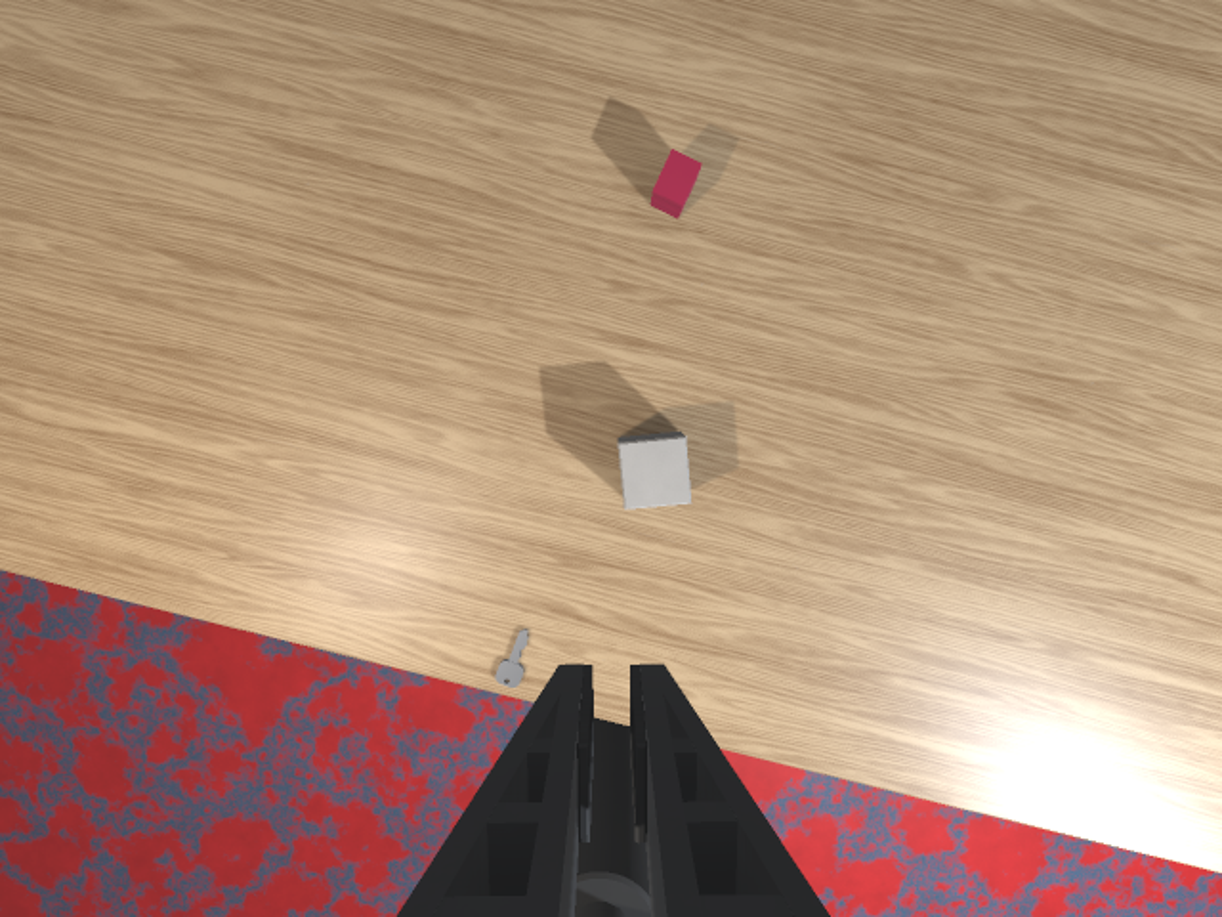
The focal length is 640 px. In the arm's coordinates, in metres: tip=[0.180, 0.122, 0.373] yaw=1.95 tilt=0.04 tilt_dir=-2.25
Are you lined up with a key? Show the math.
Key: at (512, 663)
Spot straight below the gripper: (620, 467)
Offset right in the image ≈ -0.081 m
Offset up in the image ≈ -0.147 m
Image right, in the arm's axes = (cos(yaw), sin(yaw)) = (cos(1.95), sin(1.95)) = (-0.370, 0.929)
Image up, in the arm's axes = (-sin(yaw), cos(yaw)) = (-0.929, -0.370)
Move = offset right × image right + offset up × image up = -0.081 × (-0.370, 0.929) + (-0.147) × (-0.929, -0.370) = (0.167, -0.021) m
Target = tip + move = (0.180, 0.122) + (0.167, -0.021) = (0.347, 0.101) m
Distance to move = √(0.167² + (-0.021)²) = 0.168 m
Lined up (within 0.02 m)? 0.168 ≥ 0.02, so no
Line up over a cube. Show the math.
Cube: at (653, 470)
Spot straight below the gripper: (620, 467)
Offset right in the image ≈ 0.022 m
Offset up in the image ≈ 0.003 m
Image right, in the arm's axes = (cos(yaw), sin(yaw)) = (cos(1.95), sin(1.95)) = (-0.370, 0.929)
Image up, in the arm's axes = (-sin(yaw), cos(yaw)) = (-0.929, -0.370)
Move = offset right × image right + offset up × image up = 0.022 × (-0.370, 0.929) + 0.003 × (-0.929, -0.370) = (-0.011, 0.019) m
Target = tip + move = (0.180, 0.122) + (-0.011, 0.019) = (0.169, 0.141) m
Distance to move = √((-0.011)² + 0.019²) = 0.022 m
Lined up already (within 0.02 m)? 0.022 ≥ 0.02, so no
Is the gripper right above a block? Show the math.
Block: at (674, 184)
Spot straight below the gripper: (620, 467)
Offset right in the image ≈ 0.035 m
Offset up in the image ≈ 0.185 m
Image right, in the arm's axes = (cos(yaw), sin(yaw)) = (cos(1.95), sin(1.95)) = (-0.370, 0.929)
Image up, in the arm's axes = (-sin(yaw), cos(yaw)) = (-0.929, -0.370)
Move = offset right × image right + offset up × image up = 0.035 × (-0.370, 0.929) + 0.185 × (-0.929, -0.370) = (-0.185, -0.036) m
Target = tip + move = (0.180, 0.122) + (-0.185, -0.036) = (-0.005, 0.086) m
Distance to move = √((-0.185)² + (-0.036)²) = 0.188 m
Lined up (within 0.02 m)? 0.188 ≥ 0.02, so no
